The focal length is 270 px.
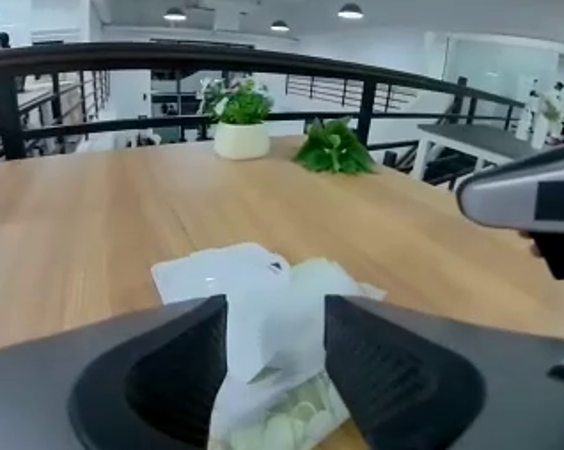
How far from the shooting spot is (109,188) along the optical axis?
0.397 meters

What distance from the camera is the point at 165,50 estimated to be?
2.013 feet

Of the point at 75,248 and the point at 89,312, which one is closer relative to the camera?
the point at 89,312

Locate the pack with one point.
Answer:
(281,426)

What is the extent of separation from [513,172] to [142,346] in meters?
0.165

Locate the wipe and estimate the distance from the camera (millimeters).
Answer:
(238, 286), 179 millimeters

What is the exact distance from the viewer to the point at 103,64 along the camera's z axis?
561 mm

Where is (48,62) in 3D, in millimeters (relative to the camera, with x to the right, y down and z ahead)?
(-623, -395, 476)

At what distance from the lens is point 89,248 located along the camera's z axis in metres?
0.275

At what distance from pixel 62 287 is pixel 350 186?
0.461 meters

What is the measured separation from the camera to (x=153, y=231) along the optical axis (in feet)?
1.055

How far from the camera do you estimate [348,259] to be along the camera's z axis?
0.314m

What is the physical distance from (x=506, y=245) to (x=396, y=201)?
196 mm

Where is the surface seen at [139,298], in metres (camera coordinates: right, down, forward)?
(-0.130, 0.072, 0.233)

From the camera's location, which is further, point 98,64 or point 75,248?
point 98,64

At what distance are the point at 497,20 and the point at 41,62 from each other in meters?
5.853

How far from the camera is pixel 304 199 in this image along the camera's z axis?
440mm

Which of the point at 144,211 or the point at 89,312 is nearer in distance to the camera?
the point at 89,312

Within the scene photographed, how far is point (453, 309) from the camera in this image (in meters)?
0.249
